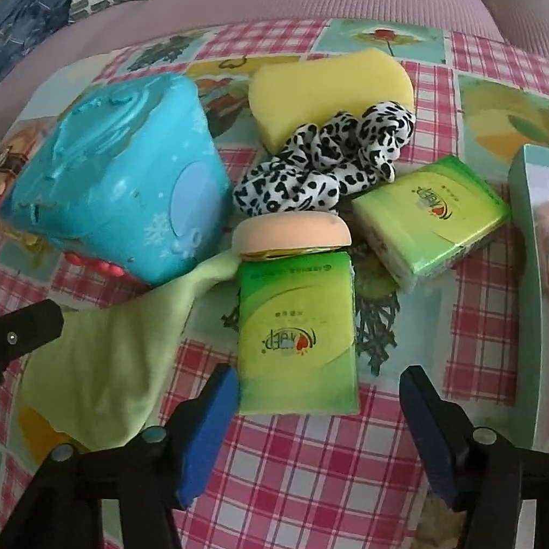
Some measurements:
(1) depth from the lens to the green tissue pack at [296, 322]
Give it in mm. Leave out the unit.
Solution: 118
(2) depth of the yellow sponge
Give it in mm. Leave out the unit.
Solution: 168
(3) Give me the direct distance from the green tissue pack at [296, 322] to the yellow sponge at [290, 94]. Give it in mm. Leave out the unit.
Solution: 131
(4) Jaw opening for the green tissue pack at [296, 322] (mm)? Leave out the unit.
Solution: 44
